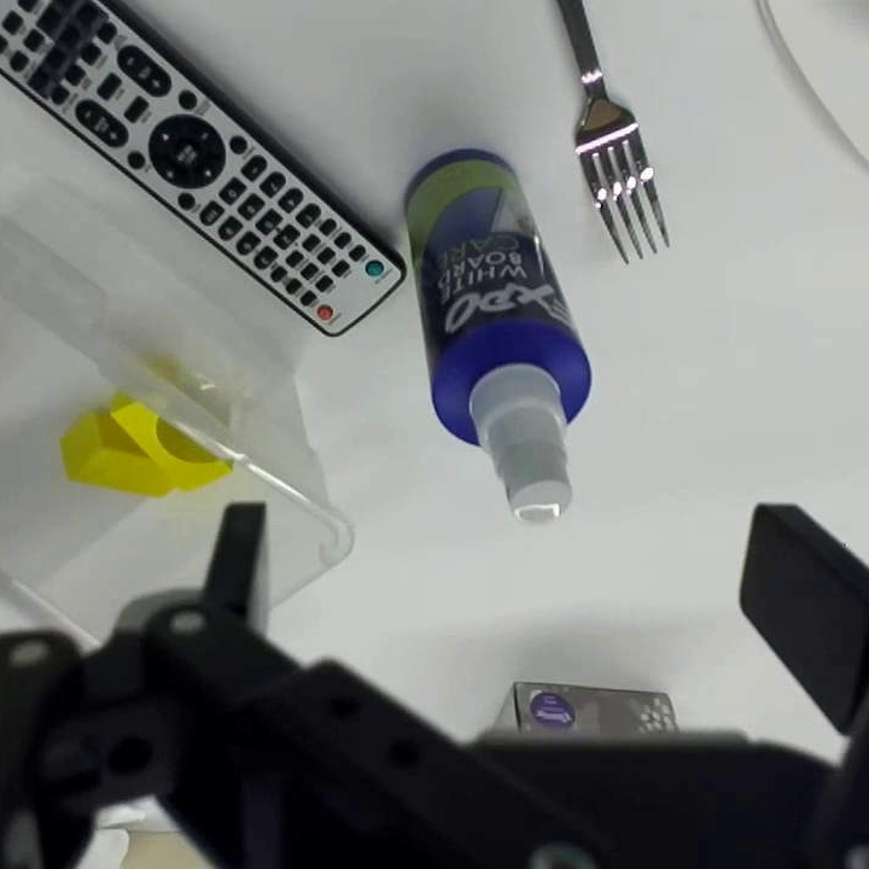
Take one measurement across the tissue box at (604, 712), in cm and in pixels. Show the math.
Physical span ≈ 12.0 cm
Edge pixels: (503, 706), (673, 717)
Apparent span = √((673 - 503)² + (717 - 706)²) = 170 px
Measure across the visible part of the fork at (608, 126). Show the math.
Physical span ≈ 2.4 cm
Edge pixels: (576, 137), (634, 118)
Apparent span = √((634 - 576)² + (137 - 118)²) = 61 px
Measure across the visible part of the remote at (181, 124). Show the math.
Physical span ≈ 5.0 cm
Edge pixels: (135, 182), (213, 86)
Apparent span = √((213 - 135)² + (182 - 86)²) = 124 px
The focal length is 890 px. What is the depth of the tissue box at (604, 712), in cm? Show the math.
Distance = focal length · physical span / apparent span = 890 · 12.0 / 170 = 62.8 cm
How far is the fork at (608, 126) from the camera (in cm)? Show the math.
Distance = focal length · physical span / apparent span = 890 · 2.4 / 61 = 35.0 cm
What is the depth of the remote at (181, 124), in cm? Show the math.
Distance = focal length · physical span / apparent span = 890 · 5.0 / 124 = 35.9 cm
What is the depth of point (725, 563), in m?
0.55
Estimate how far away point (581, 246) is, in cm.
40.5
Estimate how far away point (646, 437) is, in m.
0.48
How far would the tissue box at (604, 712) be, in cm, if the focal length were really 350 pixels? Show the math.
Distance = focal length · physical span / apparent span = 350 · 12.0 / 170 = 24.7 cm
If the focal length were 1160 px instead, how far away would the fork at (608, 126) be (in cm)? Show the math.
Distance = focal length · physical span / apparent span = 1160 · 2.4 / 61 = 45.6 cm
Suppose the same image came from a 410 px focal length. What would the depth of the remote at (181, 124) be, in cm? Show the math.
Distance = focal length · physical span / apparent span = 410 · 5.0 / 124 = 16.5 cm
